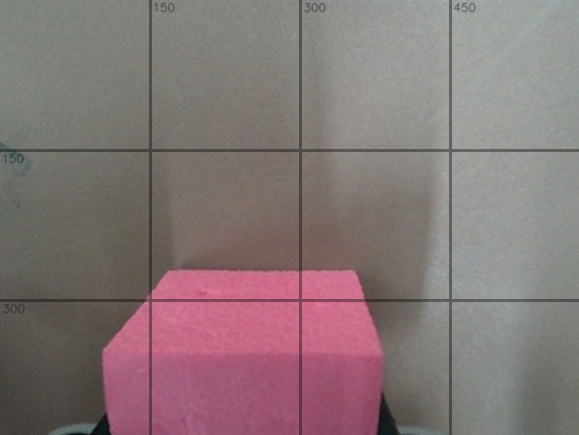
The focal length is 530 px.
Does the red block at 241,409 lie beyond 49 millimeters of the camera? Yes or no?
Yes.
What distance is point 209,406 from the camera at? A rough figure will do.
Around 113 millimeters.
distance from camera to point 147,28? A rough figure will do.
Around 155 millimeters.
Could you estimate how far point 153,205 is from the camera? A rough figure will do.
Around 166 millimeters.
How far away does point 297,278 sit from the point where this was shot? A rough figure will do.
Around 158 millimeters.
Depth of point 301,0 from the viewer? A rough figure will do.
Around 150 millimeters.
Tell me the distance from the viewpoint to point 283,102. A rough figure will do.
Around 157 millimeters.
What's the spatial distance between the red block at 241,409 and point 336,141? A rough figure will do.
Around 82 millimeters.
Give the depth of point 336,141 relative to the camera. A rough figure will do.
Around 158 millimeters.
